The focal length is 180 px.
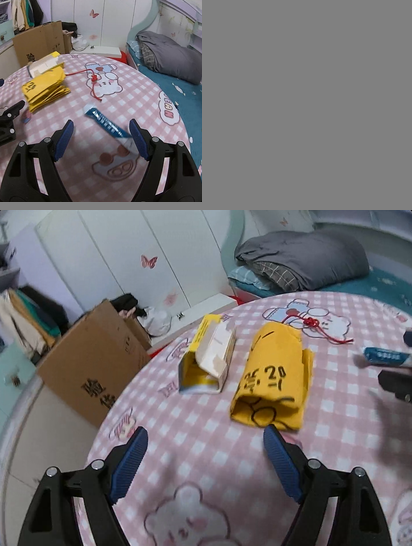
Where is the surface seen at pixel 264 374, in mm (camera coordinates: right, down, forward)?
(43, -3, 125)

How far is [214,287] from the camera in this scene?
1.29 meters

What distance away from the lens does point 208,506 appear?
0.11m

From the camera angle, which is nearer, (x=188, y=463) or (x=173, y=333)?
(x=188, y=463)

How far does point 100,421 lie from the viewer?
84.7 centimetres

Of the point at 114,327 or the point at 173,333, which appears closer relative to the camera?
the point at 114,327

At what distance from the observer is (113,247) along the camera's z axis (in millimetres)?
869

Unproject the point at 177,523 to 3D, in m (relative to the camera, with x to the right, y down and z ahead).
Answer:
(-0.023, 0.116, 0.105)

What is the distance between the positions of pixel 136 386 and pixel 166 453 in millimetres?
138

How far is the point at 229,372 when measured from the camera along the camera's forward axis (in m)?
0.20

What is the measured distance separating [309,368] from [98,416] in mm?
988

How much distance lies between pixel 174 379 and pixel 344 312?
265mm

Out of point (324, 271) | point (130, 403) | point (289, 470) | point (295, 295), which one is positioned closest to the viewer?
point (289, 470)

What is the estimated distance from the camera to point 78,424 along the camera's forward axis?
0.75 meters

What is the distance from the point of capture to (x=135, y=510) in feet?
0.40

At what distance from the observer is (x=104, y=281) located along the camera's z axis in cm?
99.8

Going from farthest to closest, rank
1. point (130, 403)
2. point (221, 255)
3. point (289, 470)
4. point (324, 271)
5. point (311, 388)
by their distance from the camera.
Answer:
point (221, 255)
point (324, 271)
point (130, 403)
point (311, 388)
point (289, 470)

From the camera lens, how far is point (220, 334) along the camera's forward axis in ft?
0.65

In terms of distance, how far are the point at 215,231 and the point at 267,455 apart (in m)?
1.45

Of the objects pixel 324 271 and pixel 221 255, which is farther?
pixel 221 255

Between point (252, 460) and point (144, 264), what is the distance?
135.2 cm

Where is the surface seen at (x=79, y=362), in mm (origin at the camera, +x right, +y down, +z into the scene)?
(-545, -68, 622)

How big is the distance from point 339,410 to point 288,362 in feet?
0.20
